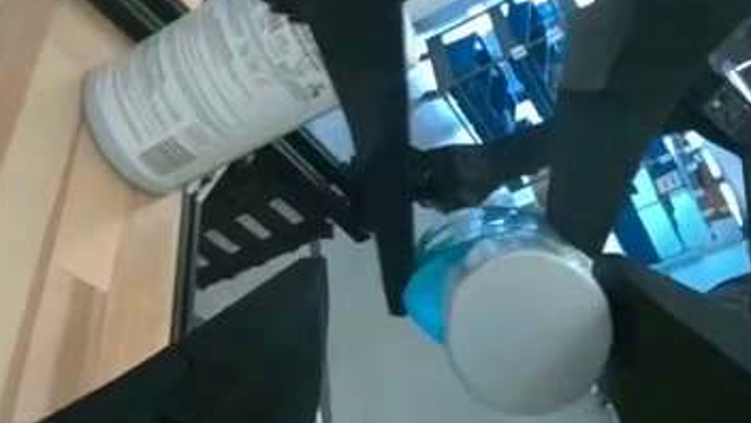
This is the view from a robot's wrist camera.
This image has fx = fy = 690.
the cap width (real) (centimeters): 2
